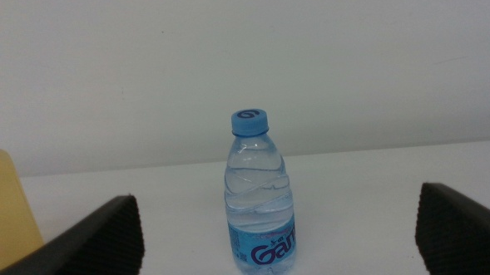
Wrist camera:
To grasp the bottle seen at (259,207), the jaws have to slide left.
